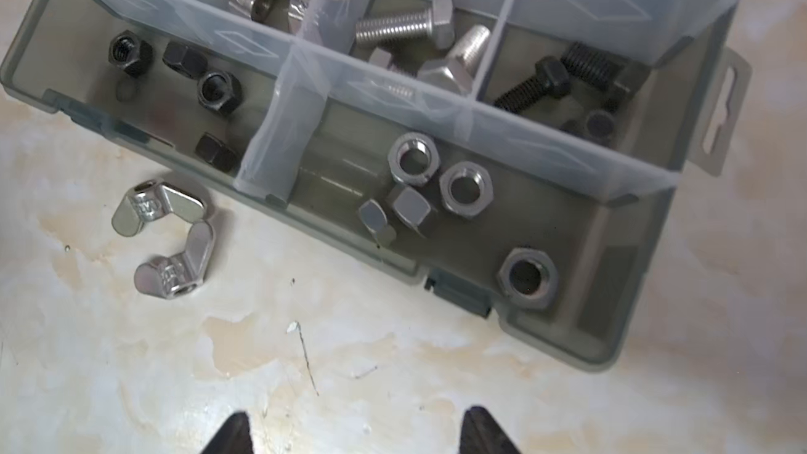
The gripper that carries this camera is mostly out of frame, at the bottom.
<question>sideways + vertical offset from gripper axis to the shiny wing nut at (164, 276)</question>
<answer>3.9 inches left and 1.4 inches down</answer>
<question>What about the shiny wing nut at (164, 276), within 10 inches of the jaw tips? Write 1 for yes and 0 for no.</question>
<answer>1</answer>
